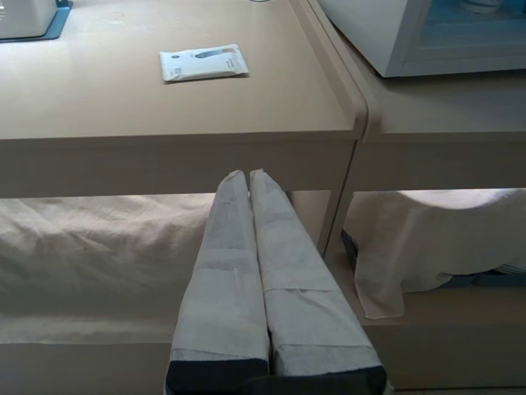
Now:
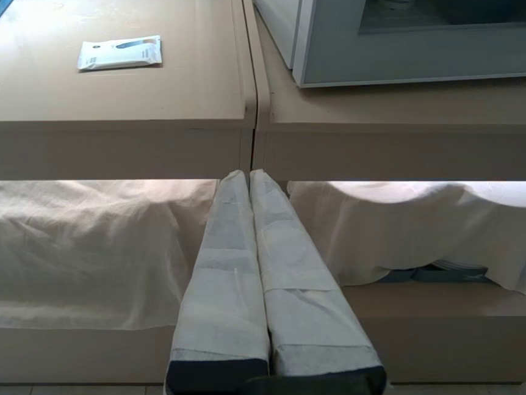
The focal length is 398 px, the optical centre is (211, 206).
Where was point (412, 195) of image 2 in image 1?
[482, 200]
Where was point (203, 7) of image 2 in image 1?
[264, 13]
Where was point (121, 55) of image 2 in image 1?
[206, 66]
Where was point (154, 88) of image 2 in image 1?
[248, 100]
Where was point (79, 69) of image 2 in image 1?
[165, 80]
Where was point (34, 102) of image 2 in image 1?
[129, 116]
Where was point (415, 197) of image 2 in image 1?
[485, 202]
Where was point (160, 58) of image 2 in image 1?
[246, 68]
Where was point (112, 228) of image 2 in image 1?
[176, 240]
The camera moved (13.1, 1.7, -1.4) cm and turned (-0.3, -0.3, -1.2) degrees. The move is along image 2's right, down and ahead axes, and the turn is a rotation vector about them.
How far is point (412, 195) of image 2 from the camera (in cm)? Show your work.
In image 1: (482, 200)
Lens distortion: small
Corrected for the turn = (482, 200) rotated by (0.3, 0.3, 1.2) degrees = (485, 204)
Shift in x = 485 − 412 = 73 px
Pixels from centre = 485 − 211 = 274 px
Depth = (focal length × move right − pixels from centre × move ahead) ÷ shift = (398 × 13.1 − 274 × (-1.4)) ÷ 73 = (5213.8 − (-383.6)) ÷ 73 = 5597.4 ÷ 73 = 76.7 cm
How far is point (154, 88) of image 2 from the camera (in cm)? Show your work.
In image 1: (248, 100)
Lens distortion: small
Corrected for the turn = (248, 100) rotated by (0.3, 0.3, 1.2) degrees = (252, 99)
Shift in x = 252 − 154 = 98 px
Pixels from centre = 252 − 211 = 41 px
Depth = (focal length × move right − pixels from centre × move ahead) ÷ shift = (398 × 13.1 − 41 × (-1.4)) ÷ 98 = (5213.8 − (-57.4)) ÷ 98 = 5271.2 ÷ 98 = 53.8 cm
